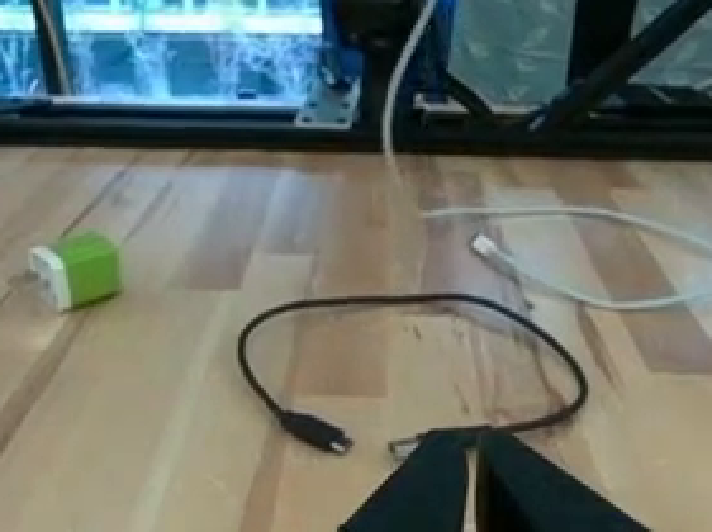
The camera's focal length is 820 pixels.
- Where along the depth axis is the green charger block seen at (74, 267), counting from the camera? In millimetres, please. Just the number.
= 460
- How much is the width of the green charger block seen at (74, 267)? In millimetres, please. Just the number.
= 44
